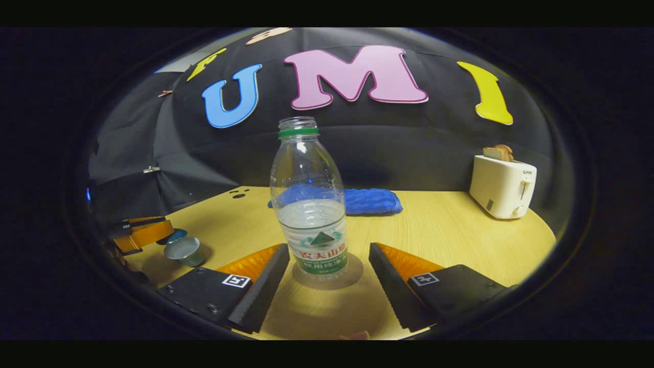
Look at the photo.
Relative to the camera, the surface at (358, 119) sits at a depth of 43.6 cm.
The surface at (354, 276) and the round coaster @ (352, 273) are 0.5 cm apart.
Comparing the surface at (232, 190) and the round coaster @ (352, 273), the more distant object is the surface at (232, 190).
The camera is separated from the surface at (340, 282) by 18.5 cm.
Comparing the surface at (320, 200) and the surface at (354, 276), the more distant object is the surface at (354, 276).
In this image, the depth of the surface at (285, 116) is roughly 48.7 cm.
The actual distance between the surface at (344, 257) and the surface at (232, 190) is close to 69.5 cm.
The estimated depth of the surface at (344, 257) from the camera is 17.8 cm.
